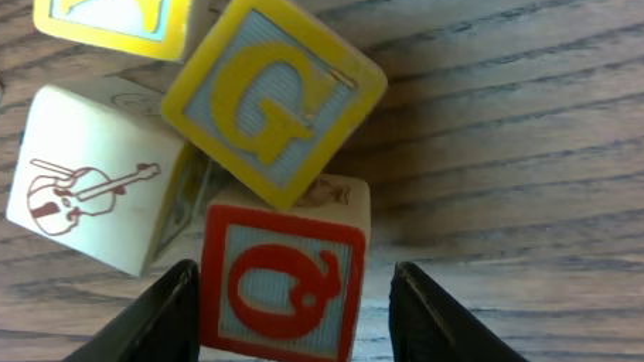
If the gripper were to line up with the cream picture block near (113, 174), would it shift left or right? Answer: Left for the cream picture block near (113, 174).
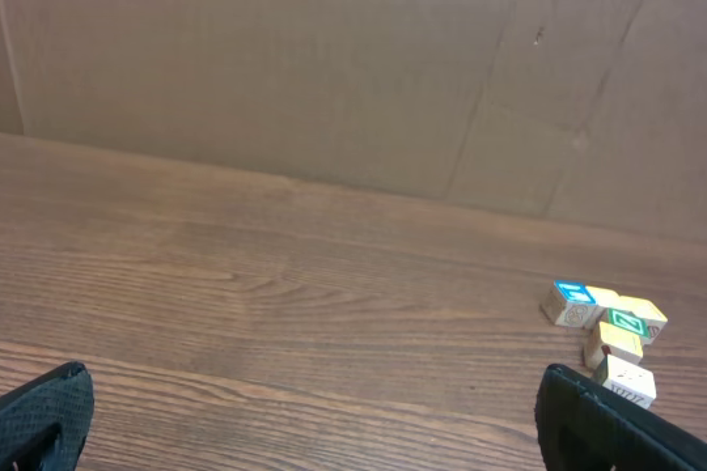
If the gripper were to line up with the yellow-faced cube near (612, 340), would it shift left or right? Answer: Right for the yellow-faced cube near (612, 340).
